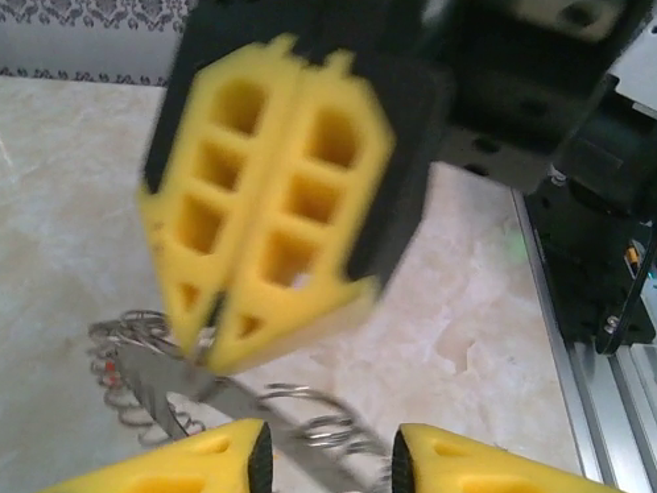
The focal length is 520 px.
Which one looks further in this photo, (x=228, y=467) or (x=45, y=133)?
(x=45, y=133)

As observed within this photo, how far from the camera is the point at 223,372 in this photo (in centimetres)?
10.4

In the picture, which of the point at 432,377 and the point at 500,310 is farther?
the point at 500,310

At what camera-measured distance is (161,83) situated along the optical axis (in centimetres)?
73.3

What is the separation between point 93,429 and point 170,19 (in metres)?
0.53

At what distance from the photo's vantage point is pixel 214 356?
10.1cm

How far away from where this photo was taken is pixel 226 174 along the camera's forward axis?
0.11 m

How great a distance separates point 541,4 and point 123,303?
0.38m

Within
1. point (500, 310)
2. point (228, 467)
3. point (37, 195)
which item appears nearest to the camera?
point (228, 467)

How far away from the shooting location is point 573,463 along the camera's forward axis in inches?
12.82

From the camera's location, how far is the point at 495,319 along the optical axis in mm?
406

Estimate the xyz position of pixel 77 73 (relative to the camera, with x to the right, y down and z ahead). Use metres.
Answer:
(-0.355, -0.245, 0.733)

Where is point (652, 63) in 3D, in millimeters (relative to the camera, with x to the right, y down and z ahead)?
(211, -119, 338)

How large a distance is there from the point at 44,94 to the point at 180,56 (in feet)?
2.08

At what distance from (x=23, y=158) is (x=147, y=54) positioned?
0.25 meters

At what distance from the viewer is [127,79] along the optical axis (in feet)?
2.41

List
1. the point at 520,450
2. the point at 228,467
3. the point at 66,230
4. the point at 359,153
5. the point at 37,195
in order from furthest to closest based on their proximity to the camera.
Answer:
1. the point at 37,195
2. the point at 66,230
3. the point at 520,450
4. the point at 359,153
5. the point at 228,467

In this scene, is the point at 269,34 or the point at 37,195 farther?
the point at 37,195

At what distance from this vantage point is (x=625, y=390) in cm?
36.4

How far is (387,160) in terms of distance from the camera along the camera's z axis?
0.295 ft

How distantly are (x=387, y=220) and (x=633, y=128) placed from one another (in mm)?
336

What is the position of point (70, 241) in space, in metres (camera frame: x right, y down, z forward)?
(-0.226, -0.004, 0.452)

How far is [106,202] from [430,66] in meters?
0.46
